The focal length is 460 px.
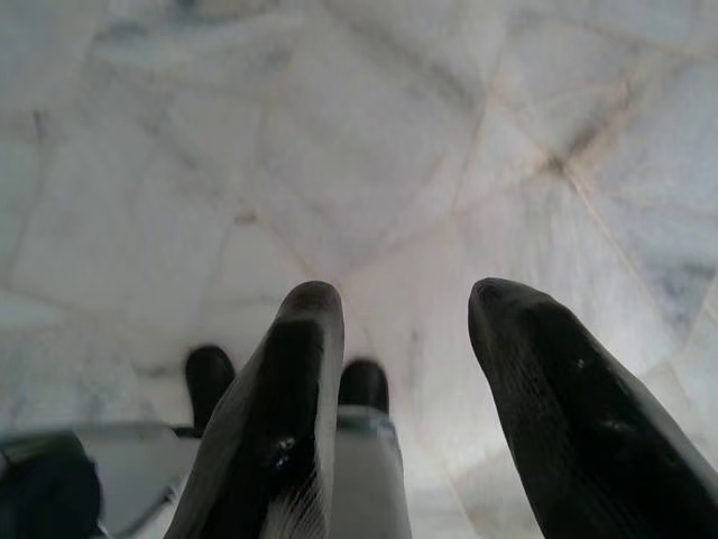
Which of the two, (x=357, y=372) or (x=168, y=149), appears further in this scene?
(x=168, y=149)

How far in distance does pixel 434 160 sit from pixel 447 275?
0.177 m

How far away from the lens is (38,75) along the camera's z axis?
2.804ft

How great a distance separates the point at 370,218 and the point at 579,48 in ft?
1.360

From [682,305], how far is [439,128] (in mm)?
437

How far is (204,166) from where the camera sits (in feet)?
2.348

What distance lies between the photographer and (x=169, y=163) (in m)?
0.724

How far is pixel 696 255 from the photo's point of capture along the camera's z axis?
0.656 meters

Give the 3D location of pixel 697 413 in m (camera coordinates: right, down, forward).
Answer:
(0.472, 0.205, 0.636)

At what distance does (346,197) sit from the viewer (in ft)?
2.264

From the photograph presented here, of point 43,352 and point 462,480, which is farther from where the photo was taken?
point 43,352

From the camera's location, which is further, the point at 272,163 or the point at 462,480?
the point at 272,163

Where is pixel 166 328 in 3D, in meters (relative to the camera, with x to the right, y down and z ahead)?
(-0.296, 0.094, 0.692)

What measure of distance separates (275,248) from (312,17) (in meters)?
0.382

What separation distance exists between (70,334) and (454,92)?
70.4 centimetres

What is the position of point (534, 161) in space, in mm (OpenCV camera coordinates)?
(262, -159, 680)

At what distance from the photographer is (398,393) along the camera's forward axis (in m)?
0.651

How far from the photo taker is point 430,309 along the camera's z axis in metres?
0.663

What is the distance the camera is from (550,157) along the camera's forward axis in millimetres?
680

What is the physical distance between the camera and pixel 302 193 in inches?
27.39

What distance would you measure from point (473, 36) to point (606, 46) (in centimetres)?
20.1
